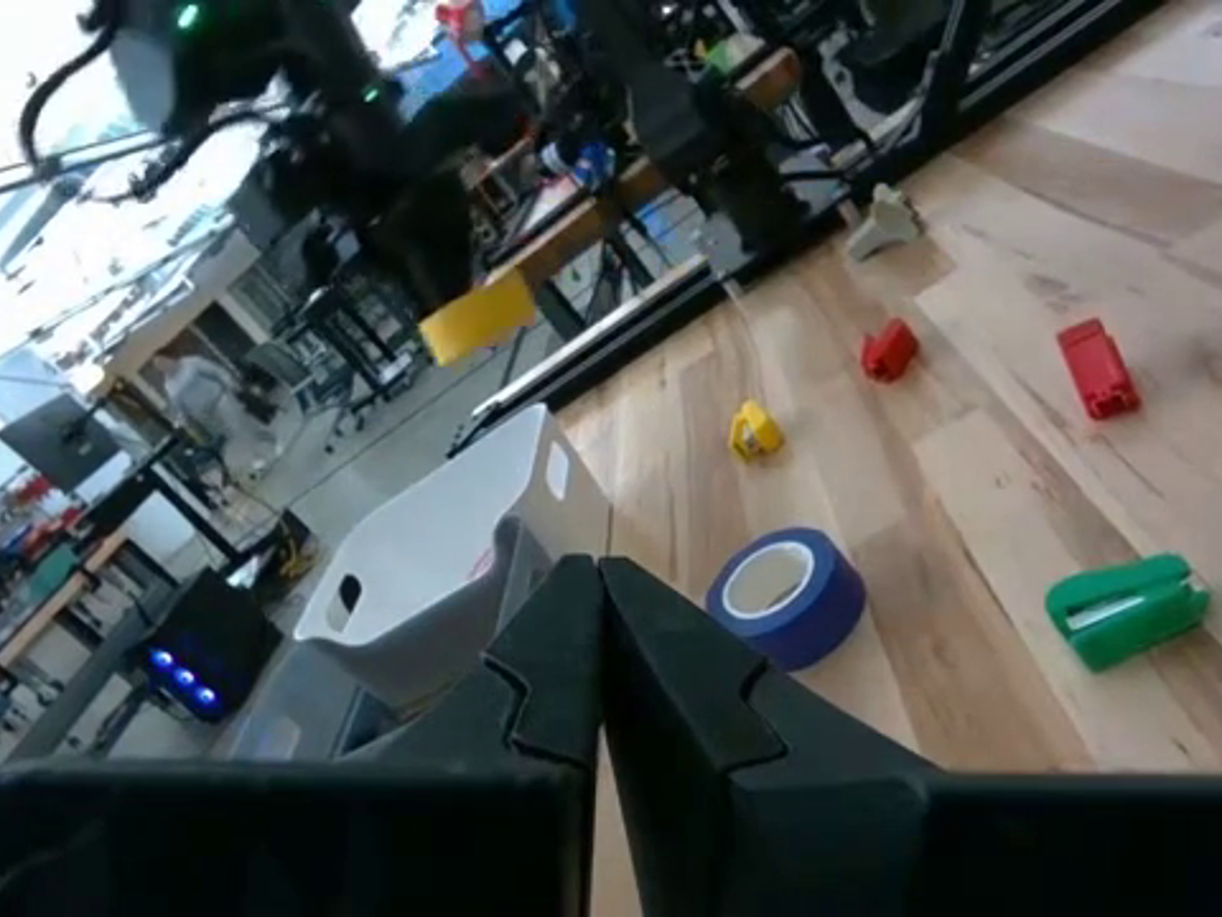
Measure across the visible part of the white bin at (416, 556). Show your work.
Actual size ≈ 19.7 cm
Edge pixels: (336, 661), (574, 457)
Apparent size = √((574 − 336)² + (661 − 457)²) = 313 px
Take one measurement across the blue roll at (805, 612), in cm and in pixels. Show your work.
Actual size ≈ 6.1 cm
Edge pixels: (743, 550), (839, 646)
Apparent size = √((839 − 743)² + (646 − 550)²) = 136 px
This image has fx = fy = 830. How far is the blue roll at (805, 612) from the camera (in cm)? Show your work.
Depth = focal length × actual size / apparent size = 830 × 6.1 / 136 = 37.2 cm
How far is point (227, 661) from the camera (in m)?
3.684
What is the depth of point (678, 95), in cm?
63.6
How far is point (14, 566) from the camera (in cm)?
366.3
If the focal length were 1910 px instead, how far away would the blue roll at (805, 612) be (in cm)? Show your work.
Depth = focal length × actual size / apparent size = 1910 × 6.1 / 136 = 85.7 cm
